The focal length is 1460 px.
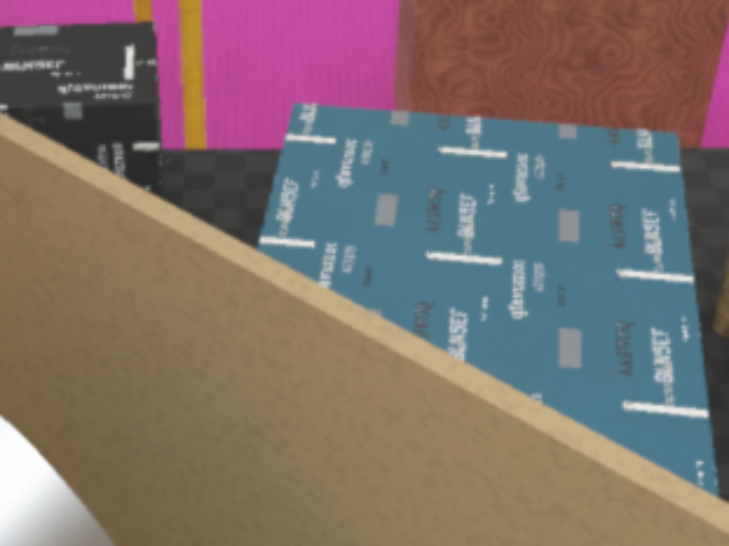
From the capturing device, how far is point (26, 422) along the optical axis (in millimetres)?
376

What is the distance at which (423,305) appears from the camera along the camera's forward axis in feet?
1.697

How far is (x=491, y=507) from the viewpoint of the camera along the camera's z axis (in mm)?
271

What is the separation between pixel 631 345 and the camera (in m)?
0.506

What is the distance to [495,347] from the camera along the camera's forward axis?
502mm
